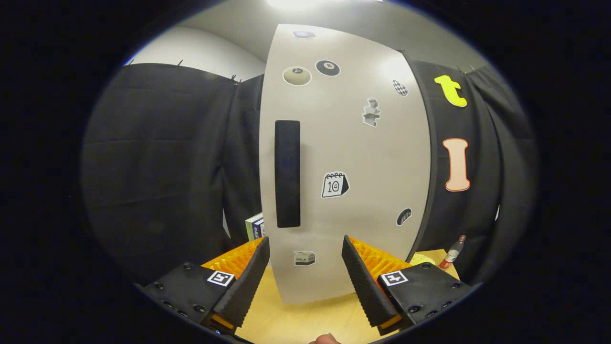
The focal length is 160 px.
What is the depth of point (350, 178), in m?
0.233
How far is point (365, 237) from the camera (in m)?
0.259
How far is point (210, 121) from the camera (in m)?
0.930
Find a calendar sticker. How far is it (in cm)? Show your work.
Position in the image: (335, 185)
Edges: (322, 186), (348, 182)
Apparent span = sqrt((348 - 322)^2 + (186 - 182)^2) = 26 px
Real span: about 4.0 cm
Distance = focal length * real span / apparent span = 160 * 4.0 / 26 = 24.6 cm
